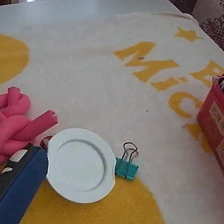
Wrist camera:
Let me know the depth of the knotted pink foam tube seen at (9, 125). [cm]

Roughly 18.9cm from the viewpoint.

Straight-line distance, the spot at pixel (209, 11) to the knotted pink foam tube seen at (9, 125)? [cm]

Somewhere around 56.2cm.

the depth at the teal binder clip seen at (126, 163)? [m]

I'd estimate 0.205m.

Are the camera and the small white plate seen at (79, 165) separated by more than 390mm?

No

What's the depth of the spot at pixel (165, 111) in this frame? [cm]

26.3cm, roughly.

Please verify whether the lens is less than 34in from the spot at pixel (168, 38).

Yes

